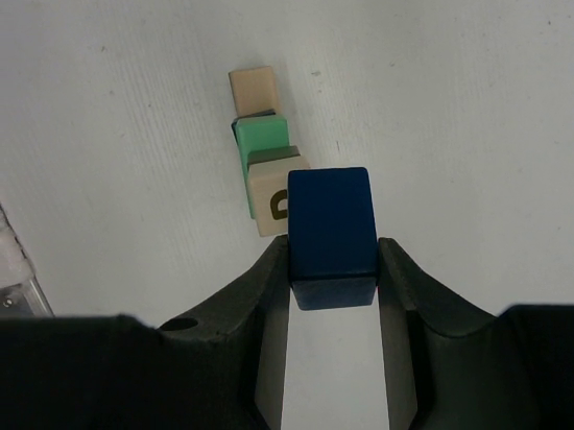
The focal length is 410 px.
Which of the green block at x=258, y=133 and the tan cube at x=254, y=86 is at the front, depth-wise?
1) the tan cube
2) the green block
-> 2)
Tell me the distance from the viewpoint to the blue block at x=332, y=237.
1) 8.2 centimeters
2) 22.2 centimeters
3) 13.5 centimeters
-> 3)
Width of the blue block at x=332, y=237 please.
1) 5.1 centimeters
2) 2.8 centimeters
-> 2)
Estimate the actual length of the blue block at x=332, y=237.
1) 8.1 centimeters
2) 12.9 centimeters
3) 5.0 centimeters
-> 3)
